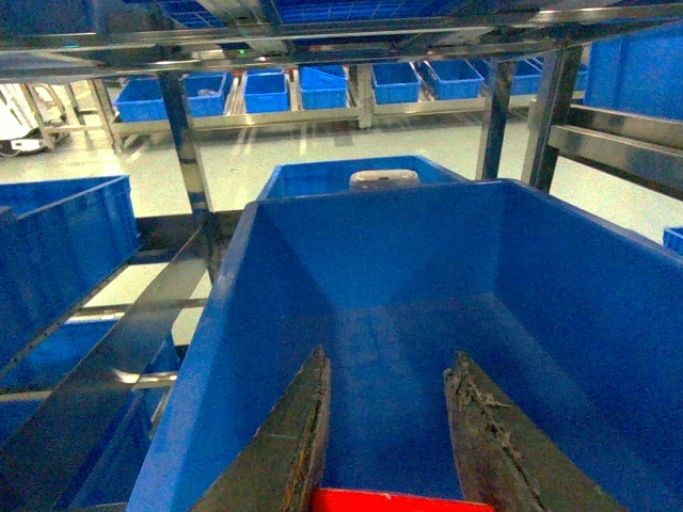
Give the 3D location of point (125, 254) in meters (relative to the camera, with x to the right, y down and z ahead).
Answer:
(-0.497, -0.024, 0.934)

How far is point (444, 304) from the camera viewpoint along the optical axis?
1.974 feet

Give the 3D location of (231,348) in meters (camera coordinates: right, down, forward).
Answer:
(-0.081, 0.056, 0.288)

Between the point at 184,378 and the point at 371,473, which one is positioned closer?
the point at 184,378

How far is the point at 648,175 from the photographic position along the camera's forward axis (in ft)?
2.136

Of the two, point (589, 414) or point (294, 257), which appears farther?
point (294, 257)

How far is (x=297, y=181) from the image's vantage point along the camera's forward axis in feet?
3.188

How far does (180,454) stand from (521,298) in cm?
46.7

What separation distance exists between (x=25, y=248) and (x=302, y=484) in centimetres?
68.0

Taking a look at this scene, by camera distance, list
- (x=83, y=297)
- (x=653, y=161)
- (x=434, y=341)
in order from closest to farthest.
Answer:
(x=434, y=341)
(x=653, y=161)
(x=83, y=297)

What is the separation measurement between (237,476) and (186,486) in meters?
0.140

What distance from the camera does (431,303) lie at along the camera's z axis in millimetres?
607

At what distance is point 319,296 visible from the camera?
1.960 ft

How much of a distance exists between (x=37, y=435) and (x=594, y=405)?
1.700 feet

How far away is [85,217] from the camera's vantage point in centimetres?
76.8

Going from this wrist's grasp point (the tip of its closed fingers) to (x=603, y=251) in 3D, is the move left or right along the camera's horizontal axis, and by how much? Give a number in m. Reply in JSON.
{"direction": "right", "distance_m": 0.220}

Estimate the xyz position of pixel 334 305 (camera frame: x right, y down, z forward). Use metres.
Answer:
(-0.024, 0.057, 0.605)

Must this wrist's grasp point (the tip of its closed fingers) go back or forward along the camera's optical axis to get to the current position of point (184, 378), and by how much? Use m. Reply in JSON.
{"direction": "forward", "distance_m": 0.128}

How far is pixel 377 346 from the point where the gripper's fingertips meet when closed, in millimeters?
436

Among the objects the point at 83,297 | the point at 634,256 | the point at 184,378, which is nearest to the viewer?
the point at 184,378

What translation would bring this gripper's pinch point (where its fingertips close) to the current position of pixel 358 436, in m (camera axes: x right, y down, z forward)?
(-0.003, 0.138, 0.299)

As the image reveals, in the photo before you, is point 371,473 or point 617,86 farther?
point 617,86

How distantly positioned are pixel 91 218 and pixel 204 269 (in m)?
0.233

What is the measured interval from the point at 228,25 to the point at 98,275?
24.01 inches

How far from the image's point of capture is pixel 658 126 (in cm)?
66.2

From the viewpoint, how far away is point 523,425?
7.4cm

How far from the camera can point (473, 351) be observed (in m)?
0.508
